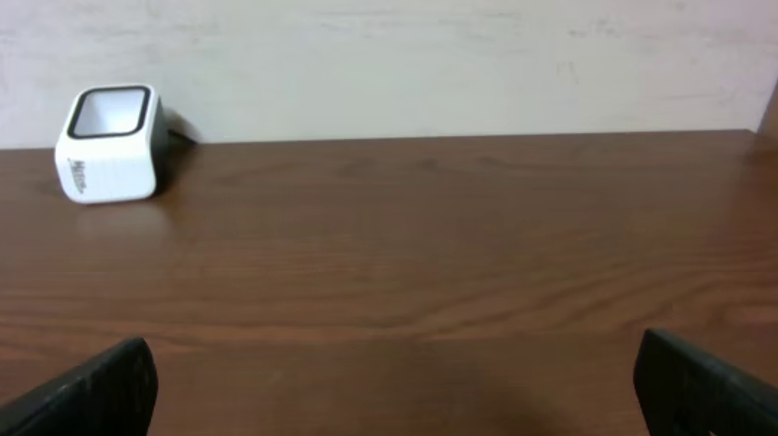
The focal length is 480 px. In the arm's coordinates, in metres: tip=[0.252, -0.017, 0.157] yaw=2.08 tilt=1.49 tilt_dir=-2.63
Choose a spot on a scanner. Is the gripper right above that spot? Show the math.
Scanner: at (109, 145)
Where the gripper would land: below the picture
Gap right in the picture ≈ -0.266 m
Gap up in the picture ≈ 0.350 m
Picture right, in the arm's axes = (cos(yaw), sin(yaw)) = (cos(2.08), sin(2.08)) = (-0.487, 0.873)
Picture up, in the arm's axes = (-sin(yaw), cos(yaw)) = (-0.873, -0.487)
Move = gap right × picture right + gap up × picture up = -0.266 × (-0.487, 0.873) + 0.350 × (-0.873, -0.487) = (-0.176, -0.403) m
Goal = tip + move = (0.252, -0.017) + (-0.176, -0.403) = (0.076, -0.420) m
Distance to move = √((-0.176)² + (-0.403)²) = 0.440 m
Lined up (within 0.02 m)? 0.440 ≥ 0.02, so no
